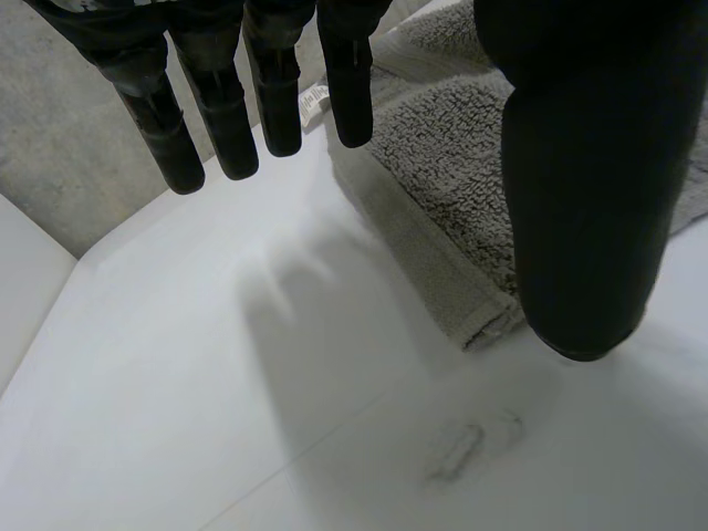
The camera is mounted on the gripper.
Range to the point at (33,384), in inches?
Answer:
12.8 inches
Could you estimate how far the point at (70,115) is from the camera, in inches?
Answer:
20.7 inches
How far away does the point at (48,63) sit from the point where this was shot, in inches?
Answer:
19.6 inches
Estimate the camera's range to the point at (40,260). I need it in inches.
Answer:
19.9 inches
